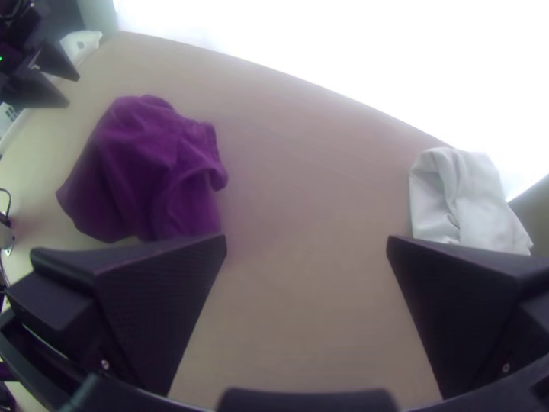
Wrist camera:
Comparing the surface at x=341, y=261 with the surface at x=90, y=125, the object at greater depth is the surface at x=90, y=125.
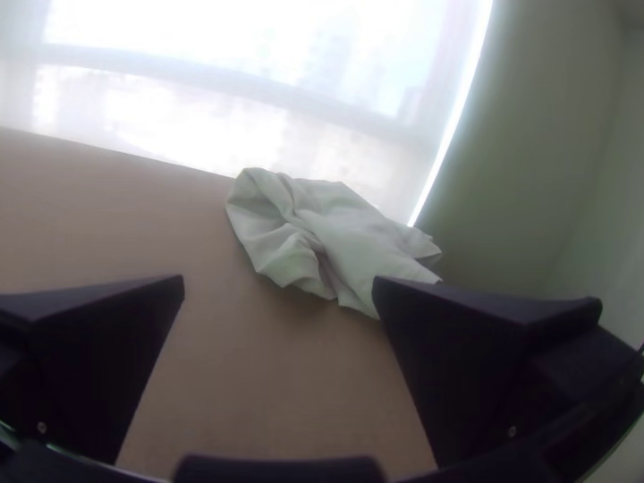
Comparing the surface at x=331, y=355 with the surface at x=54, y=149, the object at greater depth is the surface at x=54, y=149.
